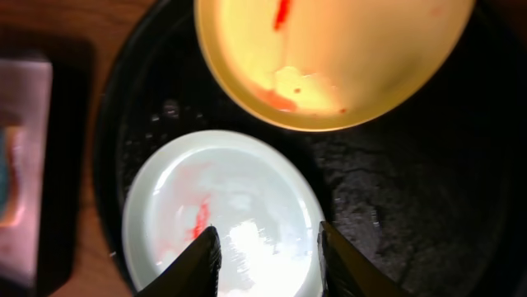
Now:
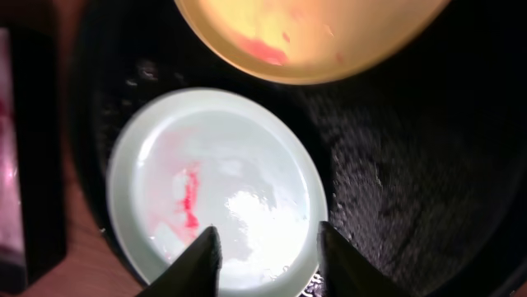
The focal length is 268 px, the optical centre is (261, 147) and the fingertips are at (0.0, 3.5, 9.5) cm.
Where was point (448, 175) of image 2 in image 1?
[438, 221]
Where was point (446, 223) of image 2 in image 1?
[437, 265]
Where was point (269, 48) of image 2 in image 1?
[282, 99]
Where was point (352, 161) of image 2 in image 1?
[352, 203]
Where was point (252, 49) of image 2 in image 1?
[266, 99]
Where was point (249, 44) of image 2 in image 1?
[263, 94]
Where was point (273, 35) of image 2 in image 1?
[286, 88]
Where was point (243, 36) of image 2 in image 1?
[259, 87]
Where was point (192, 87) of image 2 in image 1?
[211, 129]
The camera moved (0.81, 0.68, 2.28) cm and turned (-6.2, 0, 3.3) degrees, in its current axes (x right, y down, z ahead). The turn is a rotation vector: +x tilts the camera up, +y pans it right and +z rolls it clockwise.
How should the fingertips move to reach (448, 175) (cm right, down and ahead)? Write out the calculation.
Match in image 1: (438, 221)
Lens distortion: small
Corrected for the turn = (438, 221) rotated by (6.2, 0, -3.3) degrees = (437, 181)
Parallax in x = 437 - 448 = -11 px
Pixels from centre = 437 - 261 = 176 px
Depth = (focal length * move right - pixels from centre * move ahead) / parallax = (268 * 0.81 - 176 * 2.28) / (-11) = (217.08 - 401.28) / (-11) = -184.2 / (-11) = 16.7 cm
Right of the camera ~ 11.8 cm
Down from the camera ~ 1.8 cm
Offset = (right, down, depth) - fingertips = (11.8, 1.8, 16.7) - (0.0, 3.5, 9.5) = (11.8, -1.7, 7.2) cm
Between the fingers? no
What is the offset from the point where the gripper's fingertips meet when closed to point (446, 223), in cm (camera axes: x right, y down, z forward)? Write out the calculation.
Match in image 1: (437, 265)
Lens distortion: small
Corrected for the turn = (437, 265) rotated by (6.2, 0, -3.3) degrees = (436, 222)
Parallax in x = 436 - 446 = -10 px
Pixels from centre = 436 - 261 = 175 px
Depth = (focal length * move right - pixels from centre * move ahead) / parallax = (268 * 0.81 - 175 * 2.28) / (-10) = (217.08 - 399) / (-10) = -181.92 / (-10) = 18.2 cm
Right of the camera ~ 12.8 cm
Down from the camera ~ 5.2 cm
Offset = (right, down, depth) - fingertips = (12.8, 5.2, 18.2) - (0.0, 3.5, 9.5) = (12.8, 1.7, 8.7) cm
Between the fingers? no
